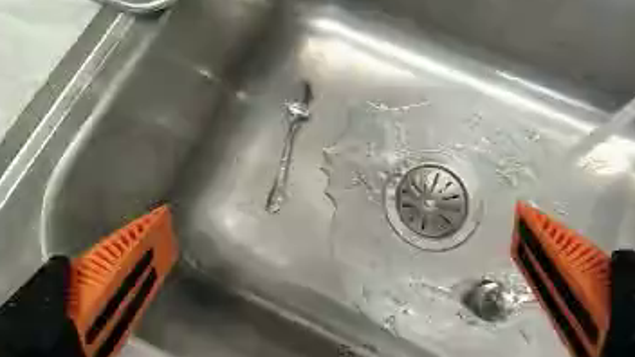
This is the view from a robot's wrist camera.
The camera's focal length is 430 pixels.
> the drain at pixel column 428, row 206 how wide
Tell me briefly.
For the drain at pixel column 428, row 206, the width is 3.8 inches.
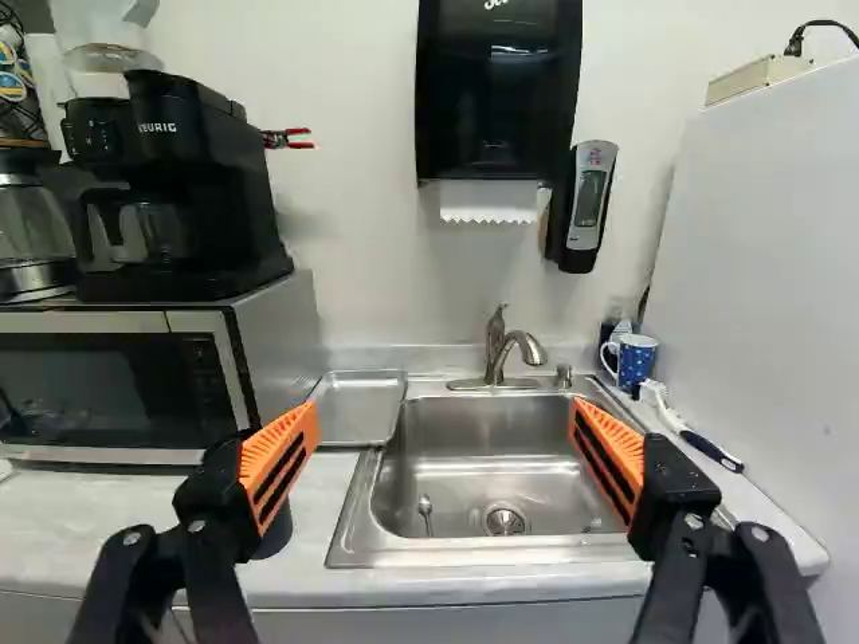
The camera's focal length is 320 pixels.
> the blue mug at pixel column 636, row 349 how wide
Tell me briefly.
For the blue mug at pixel column 636, row 349, the width is 5.9 inches.
